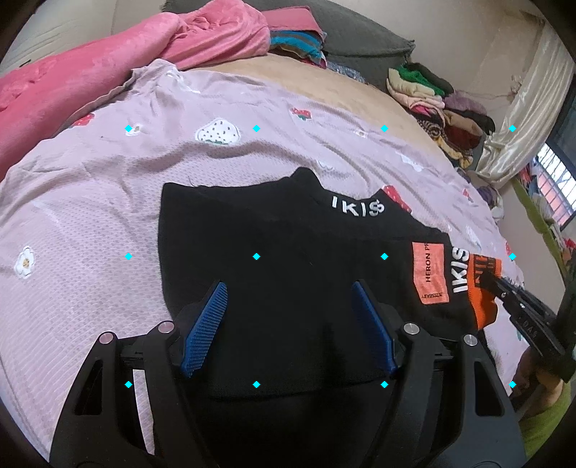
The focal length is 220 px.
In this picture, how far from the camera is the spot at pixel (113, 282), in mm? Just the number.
130
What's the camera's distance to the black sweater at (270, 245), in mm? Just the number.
178
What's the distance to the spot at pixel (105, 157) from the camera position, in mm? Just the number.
171
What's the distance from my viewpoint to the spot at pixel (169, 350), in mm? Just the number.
62
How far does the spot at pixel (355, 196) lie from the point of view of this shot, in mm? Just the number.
295
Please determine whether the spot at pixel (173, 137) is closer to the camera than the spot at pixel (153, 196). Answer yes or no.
no
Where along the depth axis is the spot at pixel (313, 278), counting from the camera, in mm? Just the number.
174
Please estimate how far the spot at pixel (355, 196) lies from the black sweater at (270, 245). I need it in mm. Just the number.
170
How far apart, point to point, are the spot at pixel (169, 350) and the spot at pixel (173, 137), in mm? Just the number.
268
